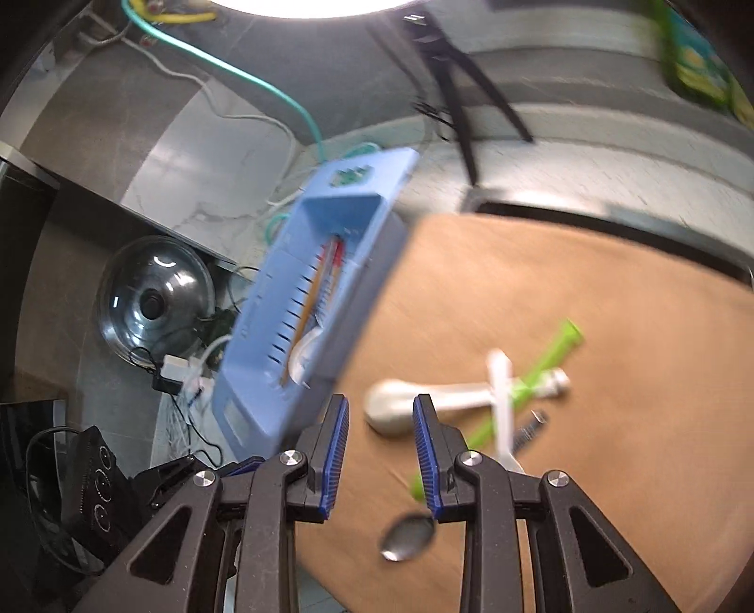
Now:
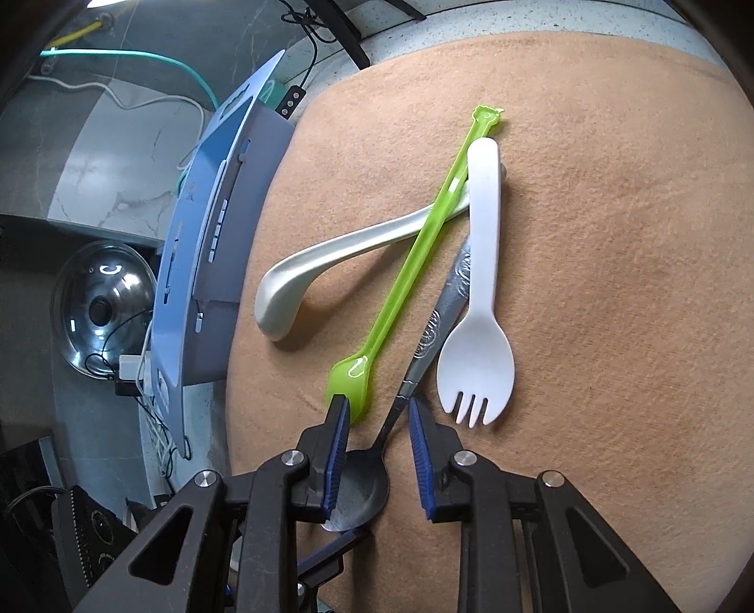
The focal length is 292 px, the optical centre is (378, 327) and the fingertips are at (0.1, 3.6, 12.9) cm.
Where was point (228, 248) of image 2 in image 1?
[341, 338]
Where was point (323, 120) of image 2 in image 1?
[444, 253]
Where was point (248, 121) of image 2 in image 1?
[378, 229]
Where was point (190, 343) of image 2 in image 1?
[296, 408]
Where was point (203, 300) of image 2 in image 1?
[316, 376]
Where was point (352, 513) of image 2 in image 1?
[405, 550]
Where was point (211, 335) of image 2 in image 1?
[310, 401]
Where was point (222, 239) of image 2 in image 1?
[338, 330]
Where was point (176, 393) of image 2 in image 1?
[268, 441]
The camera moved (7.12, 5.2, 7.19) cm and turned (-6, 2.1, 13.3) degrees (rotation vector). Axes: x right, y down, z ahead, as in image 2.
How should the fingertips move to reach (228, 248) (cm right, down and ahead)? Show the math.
In image 1: (341, 338)
Lens distortion: too large to triangulate
Estimated depth ≈ 19.8 cm
Right of the camera ≈ -11.6 cm
Down from the camera ≈ -6.1 cm
Offset = (right, down, depth) - fingertips = (-11.6, -6.1, 19.8) - (0.1, 3.6, 12.9) = (-11.7, -9.7, 6.9) cm
Would the fingertips close on that exact spot? no
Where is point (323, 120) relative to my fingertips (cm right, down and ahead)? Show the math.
In image 1: (444, 253)
Lens distortion: too large to triangulate
Estimated depth ≈ 17.7 cm
Right of the camera ≈ -4.1 cm
Down from the camera ≈ -15.6 cm
Offset = (right, down, depth) - fingertips = (-4.1, -15.6, 17.7) - (0.1, 3.6, 12.9) = (-4.2, -19.2, 4.8) cm
Would the fingertips close on that exact spot? no
